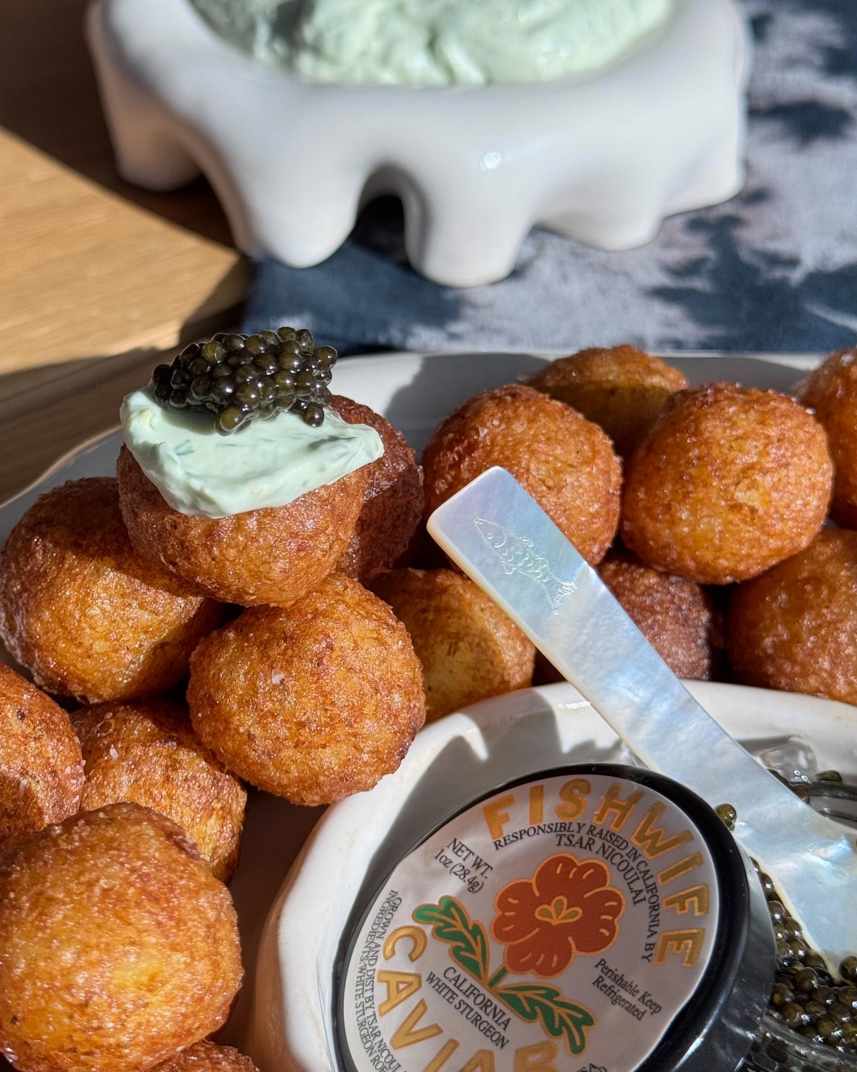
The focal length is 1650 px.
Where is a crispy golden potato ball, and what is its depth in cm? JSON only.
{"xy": [243, 539], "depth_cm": 23.8}
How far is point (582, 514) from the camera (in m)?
0.282
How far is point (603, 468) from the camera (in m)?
0.287
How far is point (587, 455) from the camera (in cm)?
28.6
